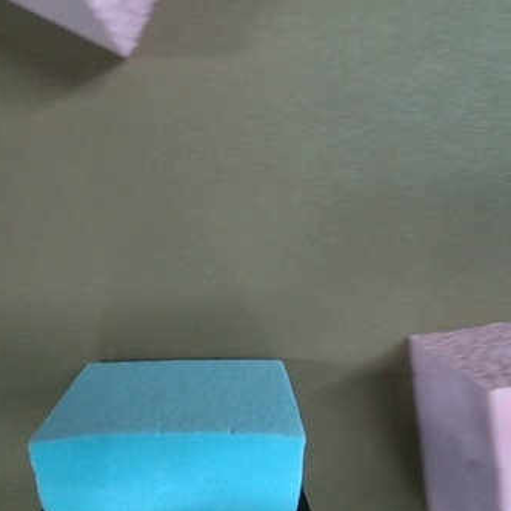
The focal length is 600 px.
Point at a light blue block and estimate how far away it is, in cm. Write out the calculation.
Pixel: (165, 460)
Endpoints: (43, 506), (296, 506)
Size in the image = 296 - 43 = 253 px
Physical size ≈ 5.3 cm
Depth = focal length * physical size / size in the image = 600 * 5.3 / 253 = 12.6 cm
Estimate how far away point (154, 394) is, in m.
0.148
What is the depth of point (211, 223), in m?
0.180
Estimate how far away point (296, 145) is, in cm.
17.7
